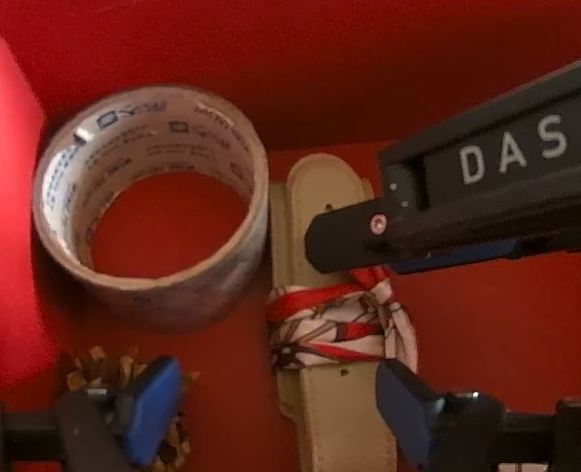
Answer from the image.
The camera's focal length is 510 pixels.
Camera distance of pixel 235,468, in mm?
177mm
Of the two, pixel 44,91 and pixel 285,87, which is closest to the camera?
Pixel 44,91
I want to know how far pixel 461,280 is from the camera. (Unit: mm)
216mm
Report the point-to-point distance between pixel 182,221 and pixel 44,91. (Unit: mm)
82mm
